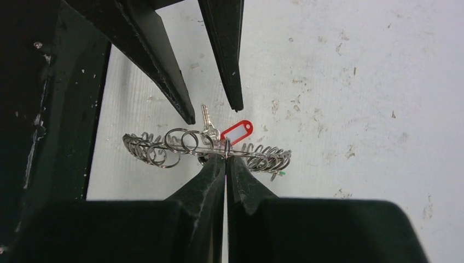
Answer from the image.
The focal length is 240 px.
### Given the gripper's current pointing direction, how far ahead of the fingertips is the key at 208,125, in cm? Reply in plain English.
Depth-wise, along the approach, the key at 208,125 lies in front of the fingers by 11.9 centimetres.

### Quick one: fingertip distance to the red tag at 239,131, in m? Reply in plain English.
The red tag at 239,131 lies roughly 0.176 metres from the fingertips.

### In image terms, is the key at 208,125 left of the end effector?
yes

